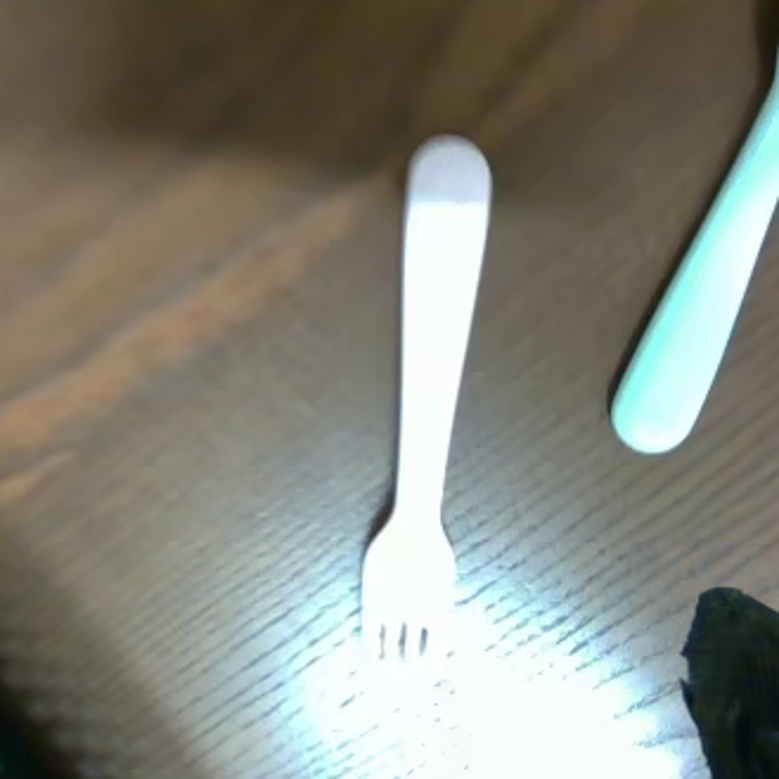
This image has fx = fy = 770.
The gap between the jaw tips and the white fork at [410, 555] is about 5 in.
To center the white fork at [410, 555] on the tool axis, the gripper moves 1 in right and 3 in down.
